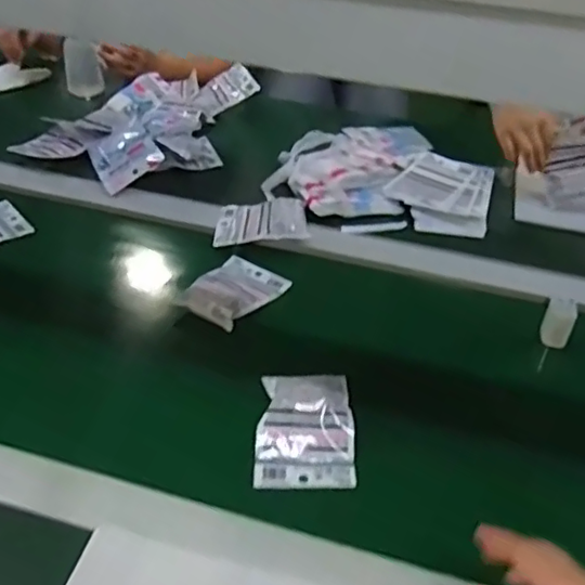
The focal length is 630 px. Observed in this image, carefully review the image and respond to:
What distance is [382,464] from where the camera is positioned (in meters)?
0.62

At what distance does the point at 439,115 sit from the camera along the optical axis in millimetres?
1405

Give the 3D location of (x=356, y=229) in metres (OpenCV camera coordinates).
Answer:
(0.093, -0.091, 0.896)

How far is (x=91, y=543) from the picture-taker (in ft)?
1.72

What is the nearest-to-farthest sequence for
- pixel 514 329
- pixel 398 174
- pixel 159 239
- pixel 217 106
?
pixel 514 329 → pixel 159 239 → pixel 398 174 → pixel 217 106

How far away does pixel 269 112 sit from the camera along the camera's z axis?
143.2 cm

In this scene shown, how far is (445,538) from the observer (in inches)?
22.86

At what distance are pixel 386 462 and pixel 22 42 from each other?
1043 mm

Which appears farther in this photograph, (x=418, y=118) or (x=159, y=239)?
(x=418, y=118)

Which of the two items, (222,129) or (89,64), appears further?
(222,129)

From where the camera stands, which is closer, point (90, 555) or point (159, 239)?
point (90, 555)

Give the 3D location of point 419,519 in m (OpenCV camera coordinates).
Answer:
(0.122, 0.216, 0.593)

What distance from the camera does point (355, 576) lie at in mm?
516

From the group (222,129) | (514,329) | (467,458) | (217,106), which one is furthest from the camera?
(222,129)

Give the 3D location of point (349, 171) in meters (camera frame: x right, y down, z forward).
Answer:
(0.087, -0.184, 0.951)

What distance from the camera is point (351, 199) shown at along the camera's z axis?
0.92 metres

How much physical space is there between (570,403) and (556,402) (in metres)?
0.02

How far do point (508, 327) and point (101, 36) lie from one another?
0.89 metres

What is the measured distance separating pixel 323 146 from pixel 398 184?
0.15 m

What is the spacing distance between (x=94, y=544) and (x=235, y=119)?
1067 millimetres

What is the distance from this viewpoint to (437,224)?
905 millimetres

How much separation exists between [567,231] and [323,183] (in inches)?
14.63

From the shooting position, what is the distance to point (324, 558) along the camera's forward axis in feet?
1.73
